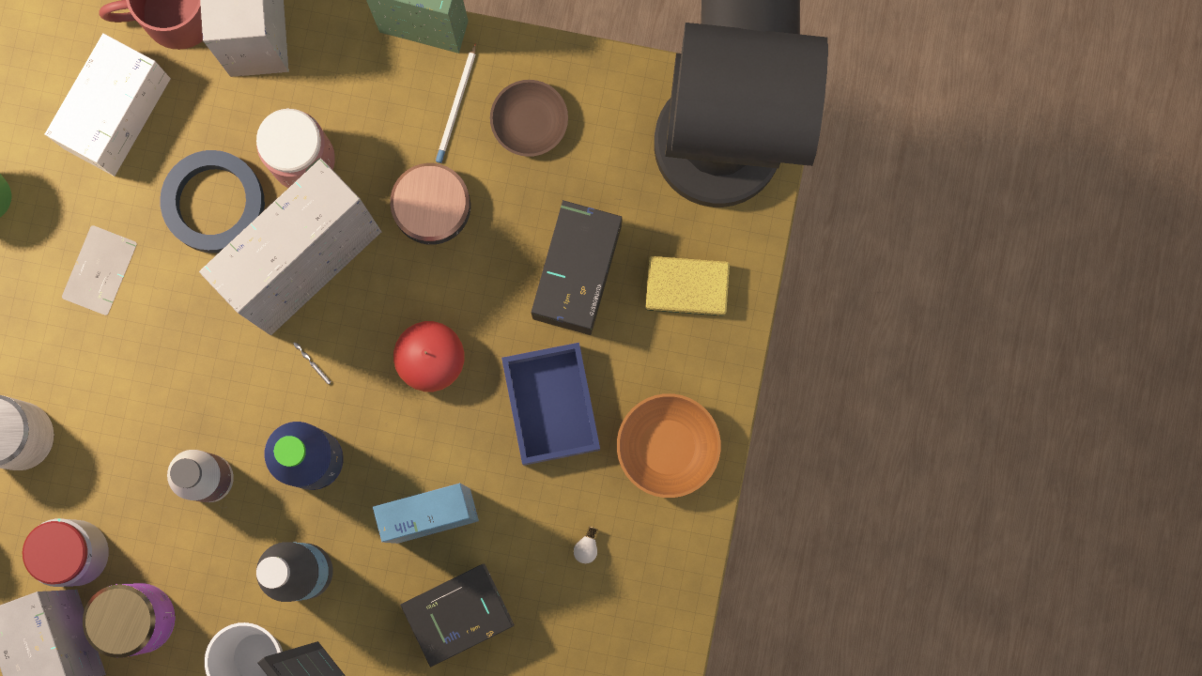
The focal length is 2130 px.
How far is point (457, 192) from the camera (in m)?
2.280
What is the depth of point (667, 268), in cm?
228.2
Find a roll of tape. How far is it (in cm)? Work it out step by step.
Pixel: (188, 172)
Endpoints: (172, 231), (245, 164)
Apparent span = √((245 − 172)² + (231 − 164)²) = 99 px
Real span ≈ 10.7 cm
Distance from the camera = focal length × real span ÷ apparent span = 2130 × 10.7 ÷ 99 = 230.2 cm
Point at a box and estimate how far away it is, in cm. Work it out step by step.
Pixel: (108, 104)
Endpoints: (78, 156), (138, 53)
Apparent span = √((138 − 78)² + (156 − 53)²) = 119 px
Real span ≈ 12.6 cm
Distance from the camera = focal length × real span ÷ apparent span = 2130 × 12.6 ÷ 119 = 225.5 cm
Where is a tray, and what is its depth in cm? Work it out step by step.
Pixel: (550, 404)
Endpoints: (540, 350), (561, 457)
Apparent span = √((561 − 540)² + (457 − 350)²) = 109 px
Real span ≈ 11.7 cm
Distance from the camera = focal length × real span ÷ apparent span = 2130 × 11.7 ÷ 109 = 228.6 cm
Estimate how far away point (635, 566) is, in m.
2.274
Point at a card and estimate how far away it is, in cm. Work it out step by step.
Pixel: (99, 270)
Endpoints: (84, 306), (114, 234)
Apparent span = √((114 − 84)² + (306 − 234)²) = 78 px
Real span ≈ 8.4 cm
Distance from the camera = focal length × real span ÷ apparent span = 2130 × 8.4 ÷ 78 = 229.4 cm
